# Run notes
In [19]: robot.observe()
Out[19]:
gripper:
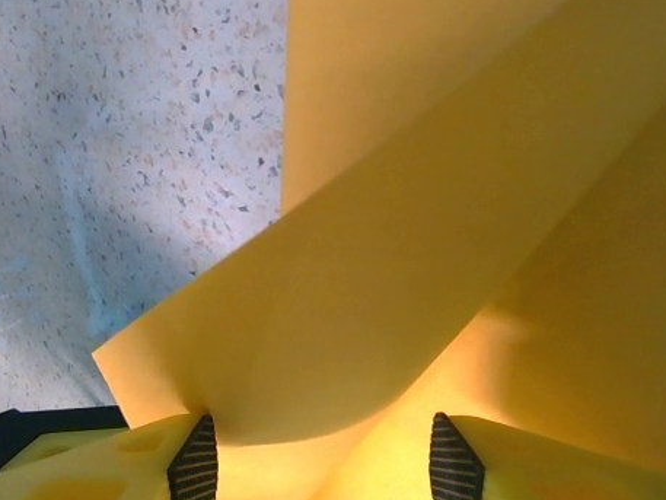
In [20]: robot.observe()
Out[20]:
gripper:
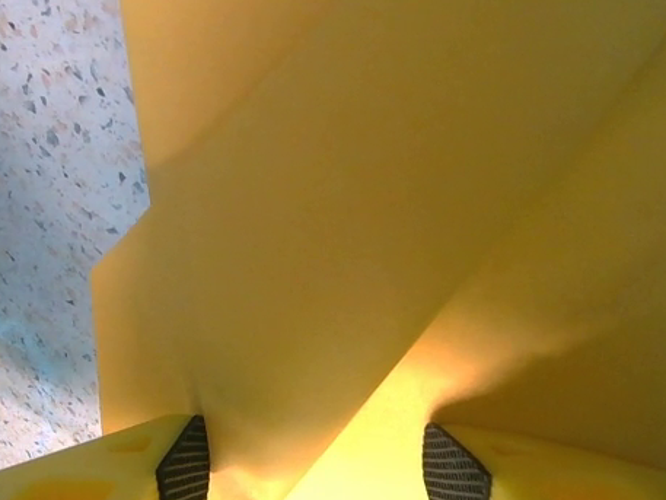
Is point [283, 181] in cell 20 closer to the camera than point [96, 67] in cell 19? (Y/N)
Y.
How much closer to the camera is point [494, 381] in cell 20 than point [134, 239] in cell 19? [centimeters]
9.5
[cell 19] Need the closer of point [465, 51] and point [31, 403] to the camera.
point [465, 51]
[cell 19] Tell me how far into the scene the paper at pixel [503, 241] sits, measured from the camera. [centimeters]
8.2
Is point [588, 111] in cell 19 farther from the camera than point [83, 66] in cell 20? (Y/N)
N.
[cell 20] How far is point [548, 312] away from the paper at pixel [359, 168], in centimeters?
2.9
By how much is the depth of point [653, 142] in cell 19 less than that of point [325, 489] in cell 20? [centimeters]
3.5
